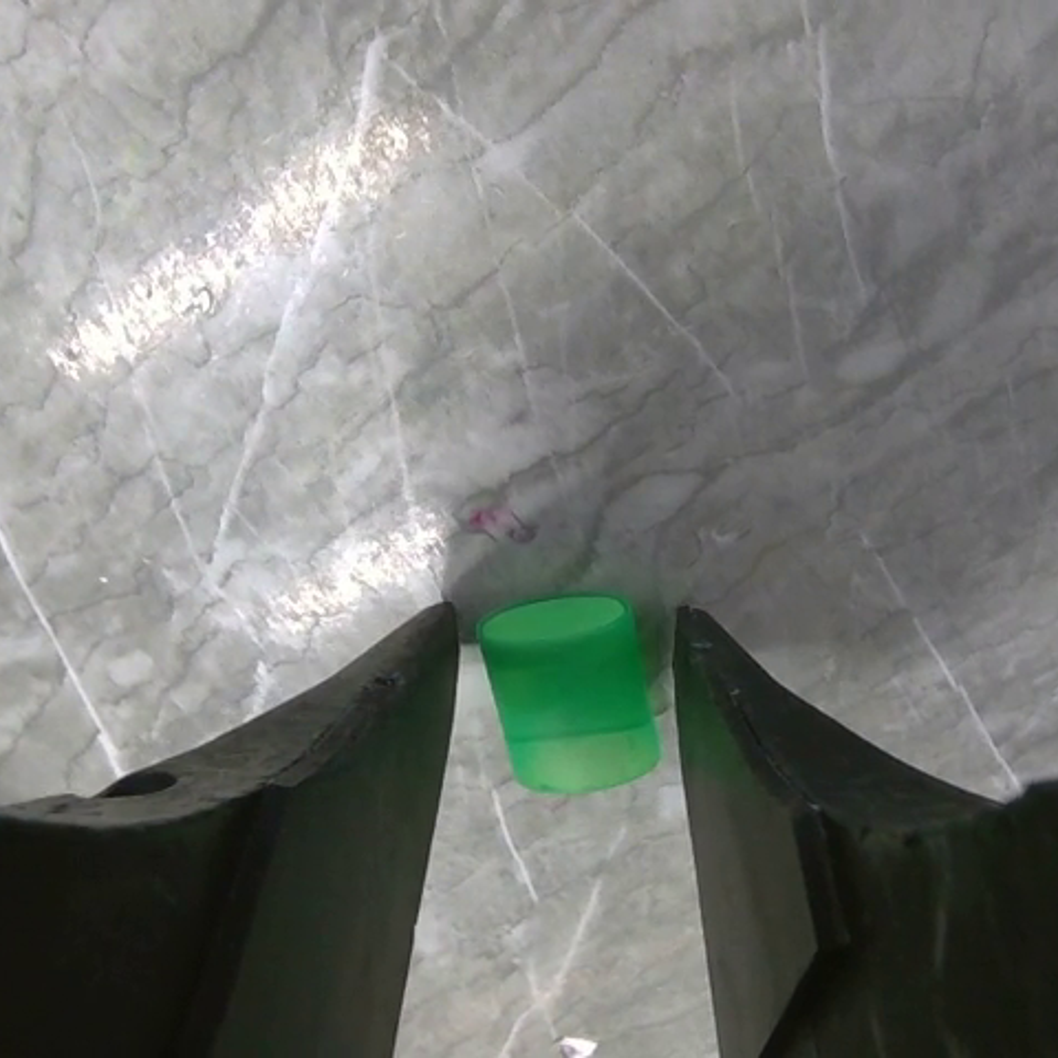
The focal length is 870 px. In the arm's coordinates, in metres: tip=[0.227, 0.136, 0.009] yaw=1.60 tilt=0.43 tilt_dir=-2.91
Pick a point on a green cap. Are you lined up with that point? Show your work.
Green cap: at (563, 660)
Going straight down, the gripper lands at: (561, 633)
Gap right in the image: about 0.001 m
Gap up in the image: about 0.000 m
Image right, in the arm's axes = (cos(yaw), sin(yaw)) = (cos(1.60), sin(1.60)) = (-0.029, 1.000)
Image up, in the arm's axes = (-sin(yaw), cos(yaw)) = (-1.000, -0.029)
Move = gap right * image right + gap up * image up = 0.001 * (-0.029, 1.000) + 0.000 * (-1.000, -0.029) = (0.000, 0.001) m
Target = tip + move = (0.227, 0.136) + (0.000, 0.001) = (0.227, 0.137) m
Distance to move = sqrt(0.000^2 + 0.001^2) = 0.001 m
Lined up (within 0.02 m)? 0.001 < 0.02, so yes
